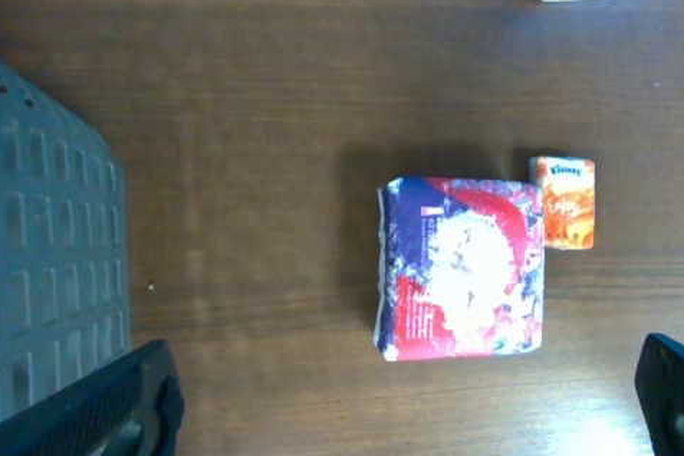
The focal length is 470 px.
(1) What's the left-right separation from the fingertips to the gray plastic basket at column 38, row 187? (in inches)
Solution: 7.7 to the left
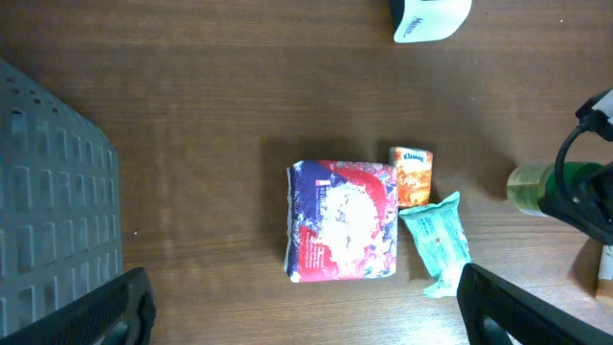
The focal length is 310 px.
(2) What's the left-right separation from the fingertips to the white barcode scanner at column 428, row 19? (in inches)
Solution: 6.0 to the right
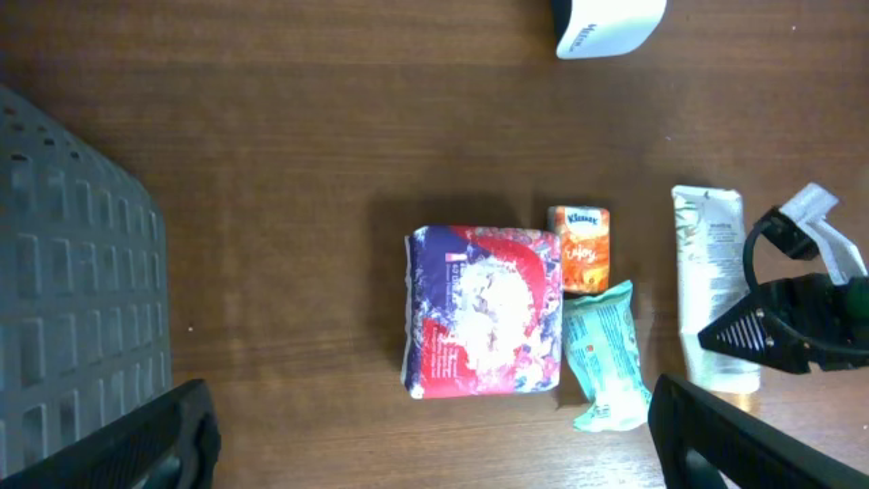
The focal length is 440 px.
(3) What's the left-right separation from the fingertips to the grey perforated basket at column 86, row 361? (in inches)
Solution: 7.4 to the left
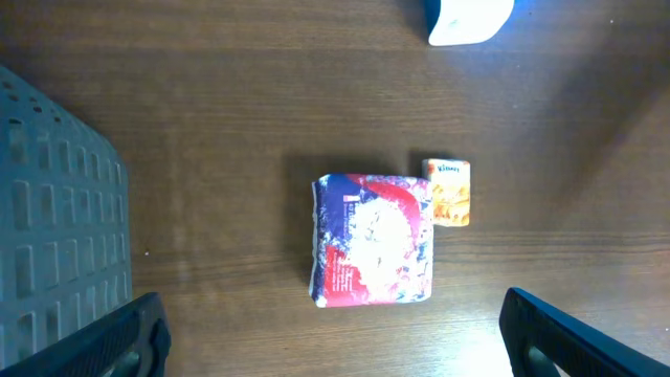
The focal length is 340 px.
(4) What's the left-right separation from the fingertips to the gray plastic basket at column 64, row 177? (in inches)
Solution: 7.7 to the left
